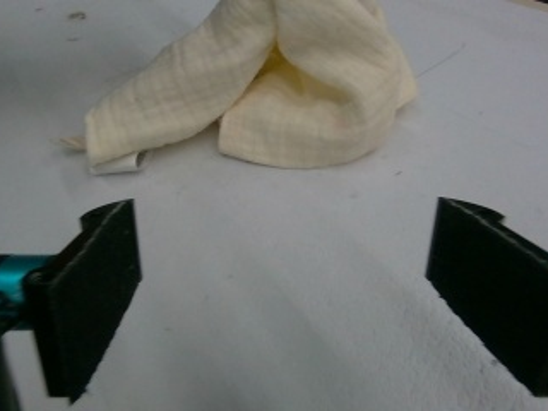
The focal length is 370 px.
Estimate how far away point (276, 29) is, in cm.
20.0
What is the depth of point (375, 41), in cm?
19.5
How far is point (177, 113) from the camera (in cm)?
21.4
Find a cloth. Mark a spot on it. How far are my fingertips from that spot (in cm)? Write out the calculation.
Where the fingertips would meet: at (273, 226), depth: about 11.2 cm
Cloth: at (314, 48), depth: about 19.9 cm
Ahead = object depth - fingertip depth = 19.9 - 11.2 = 8.7 cm
Right of the fingertips: about 2.9 cm
Down from the fingertips: about -9.0 cm
Straight-line distance = sqrt(ahead^2 + right^2 + down^2) = sqrt(8.7^2 + 2.9^2 + (-9.0)^2) = 12.8 cm
